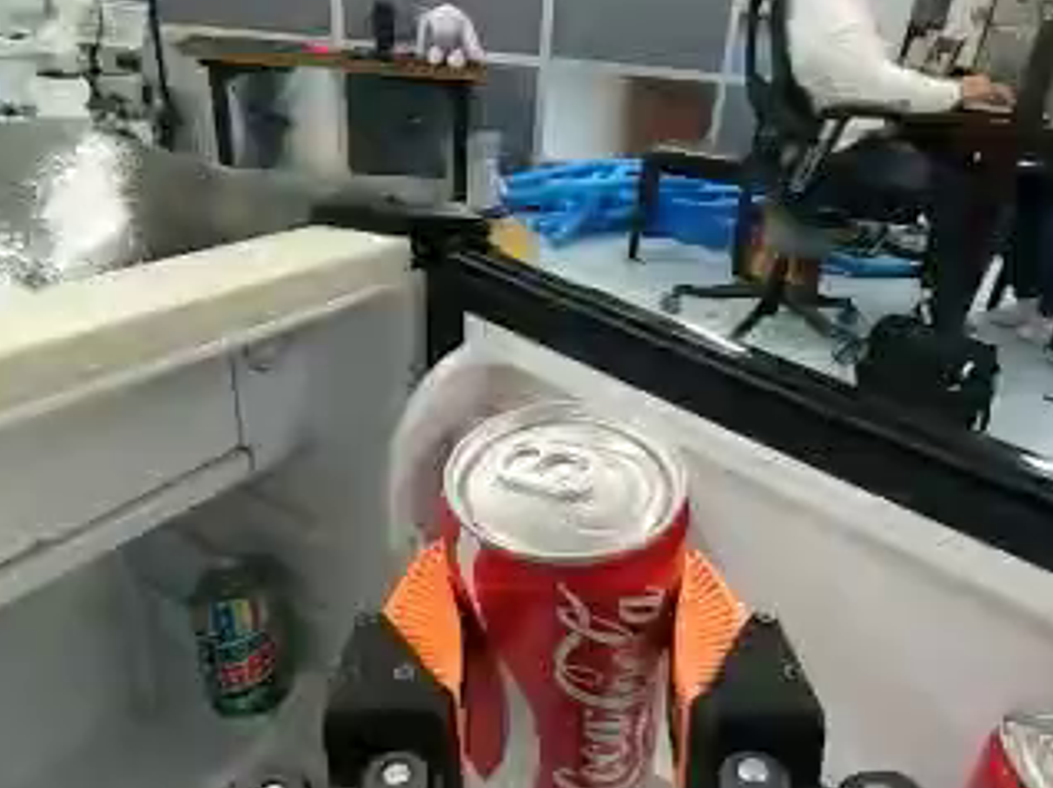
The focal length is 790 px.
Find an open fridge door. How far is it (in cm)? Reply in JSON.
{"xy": [971, 488], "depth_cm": 29.1}
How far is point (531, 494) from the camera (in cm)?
17.6
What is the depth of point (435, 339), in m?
0.465
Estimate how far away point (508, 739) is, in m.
0.198
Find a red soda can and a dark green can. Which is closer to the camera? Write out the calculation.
Red soda can: pixel (567, 614), depth ≈ 16.9 cm
Dark green can: pixel (240, 634), depth ≈ 58.2 cm
Comparison: 16.9 < 58.2
Closer: red soda can
